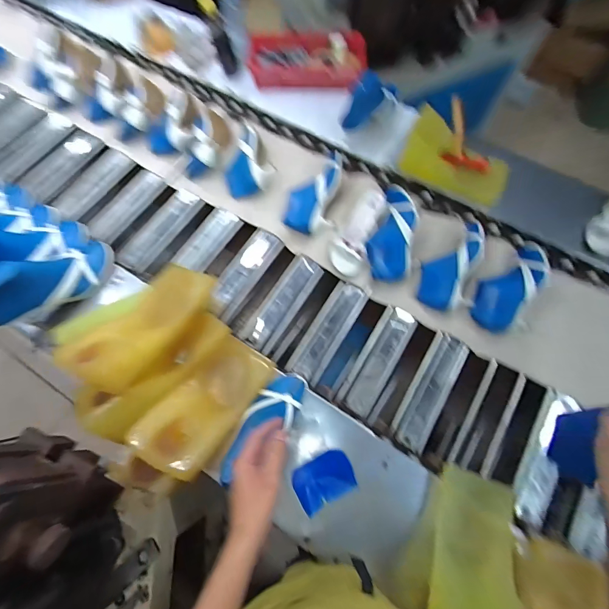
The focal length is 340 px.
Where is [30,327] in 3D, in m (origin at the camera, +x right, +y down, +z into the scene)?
(-0.628, 0.053, 0.777)

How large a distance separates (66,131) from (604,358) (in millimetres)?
1421

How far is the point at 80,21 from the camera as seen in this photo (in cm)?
112.5

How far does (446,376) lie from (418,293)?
8.03 inches

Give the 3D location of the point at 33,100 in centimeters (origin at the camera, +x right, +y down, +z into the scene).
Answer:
(-83.3, -62.9, 104.3)

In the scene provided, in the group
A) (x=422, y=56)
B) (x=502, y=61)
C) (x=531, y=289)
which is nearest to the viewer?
(x=531, y=289)

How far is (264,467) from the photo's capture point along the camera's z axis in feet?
1.444

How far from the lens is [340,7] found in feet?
3.544

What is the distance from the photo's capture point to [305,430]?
0.686m

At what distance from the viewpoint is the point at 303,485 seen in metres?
0.631

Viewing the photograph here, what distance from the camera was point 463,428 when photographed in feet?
2.358

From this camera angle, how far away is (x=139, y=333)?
63.2 centimetres

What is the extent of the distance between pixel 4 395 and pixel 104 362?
131.8 cm

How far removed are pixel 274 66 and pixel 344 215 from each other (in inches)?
19.24

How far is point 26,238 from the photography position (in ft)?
2.504

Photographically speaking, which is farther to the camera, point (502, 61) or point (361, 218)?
point (502, 61)

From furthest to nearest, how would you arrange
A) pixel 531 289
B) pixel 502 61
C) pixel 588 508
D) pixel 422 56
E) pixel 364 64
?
pixel 502 61, pixel 422 56, pixel 364 64, pixel 531 289, pixel 588 508

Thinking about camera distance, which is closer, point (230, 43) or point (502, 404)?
point (502, 404)

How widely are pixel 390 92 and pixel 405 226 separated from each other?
1.287ft

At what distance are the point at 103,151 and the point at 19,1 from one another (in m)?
0.768

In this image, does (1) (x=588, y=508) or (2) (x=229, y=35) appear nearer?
(1) (x=588, y=508)

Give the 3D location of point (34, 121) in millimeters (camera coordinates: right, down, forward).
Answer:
(-824, -557, 1034)

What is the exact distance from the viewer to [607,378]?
0.613m
